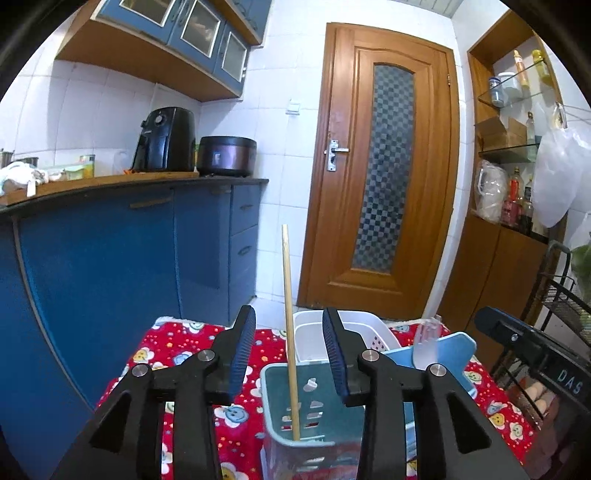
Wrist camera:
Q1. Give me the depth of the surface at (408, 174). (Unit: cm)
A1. 111.4 cm.

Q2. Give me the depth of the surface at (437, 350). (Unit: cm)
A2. 16.3 cm.

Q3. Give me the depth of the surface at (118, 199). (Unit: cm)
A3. 38.4 cm.

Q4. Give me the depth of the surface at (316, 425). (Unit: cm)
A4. 16.6 cm.

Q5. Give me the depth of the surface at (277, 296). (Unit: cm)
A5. 152.0 cm.

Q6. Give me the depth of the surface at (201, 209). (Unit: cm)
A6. 74.3 cm.

